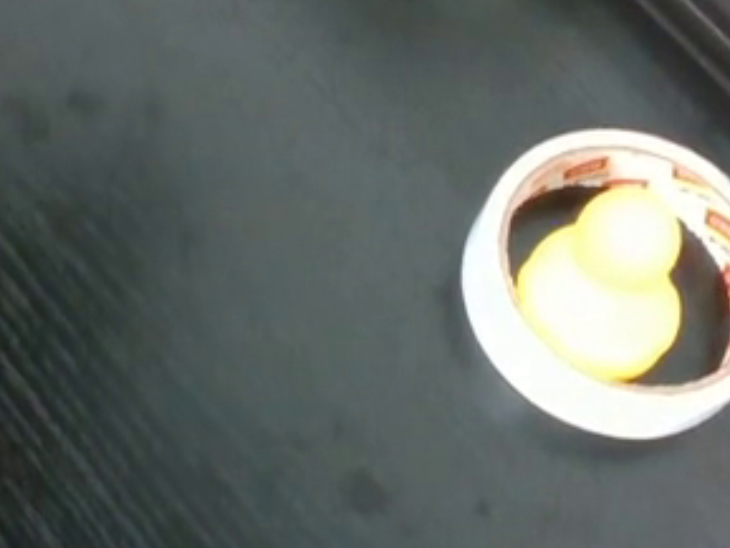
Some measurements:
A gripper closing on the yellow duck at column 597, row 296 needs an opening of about 5.0 cm.
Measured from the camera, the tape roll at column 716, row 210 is 45.8 cm away.
